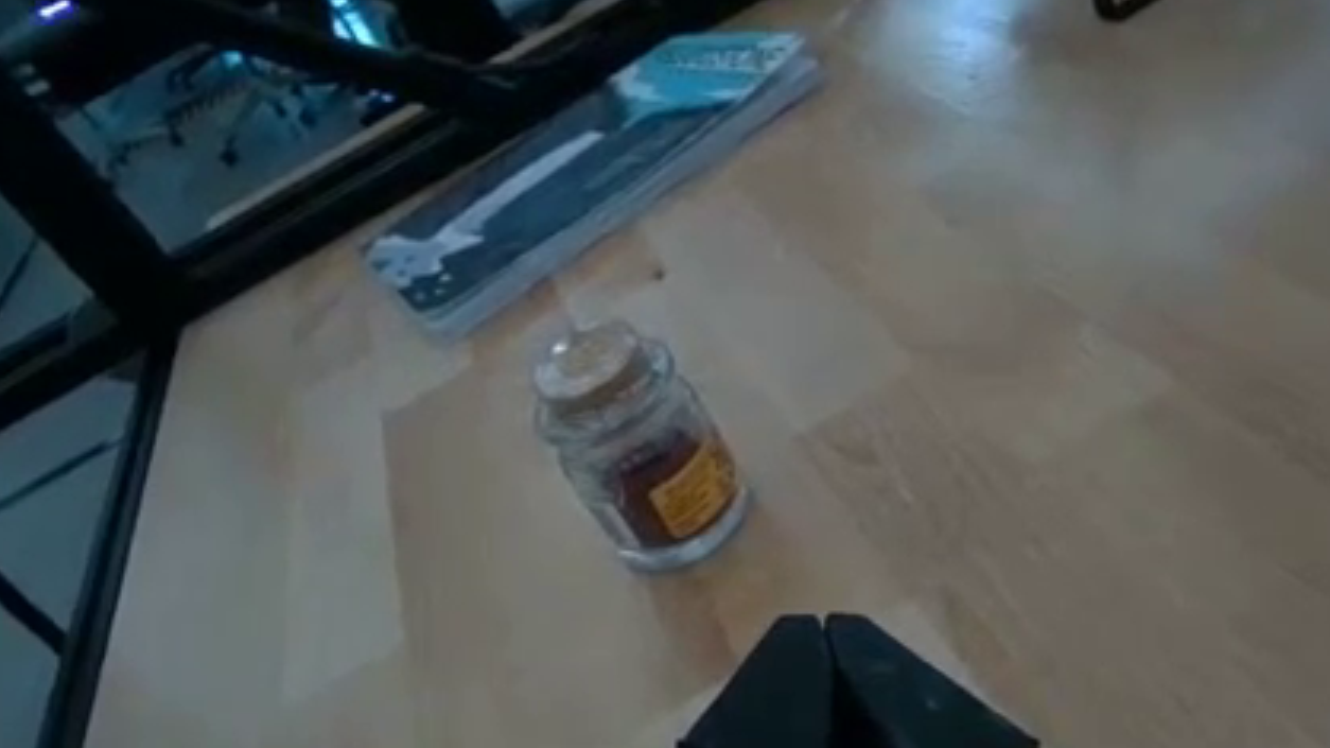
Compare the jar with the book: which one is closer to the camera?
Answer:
the jar
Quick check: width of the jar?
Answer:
3.9 cm
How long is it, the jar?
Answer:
6.7 cm
